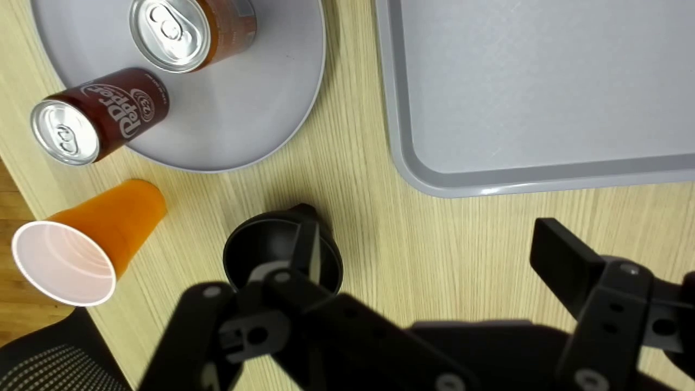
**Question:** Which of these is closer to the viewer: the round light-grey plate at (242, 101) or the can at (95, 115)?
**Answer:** can

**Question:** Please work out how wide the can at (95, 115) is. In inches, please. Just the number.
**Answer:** 2.2

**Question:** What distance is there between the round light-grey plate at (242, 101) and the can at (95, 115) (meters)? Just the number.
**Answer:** 0.125

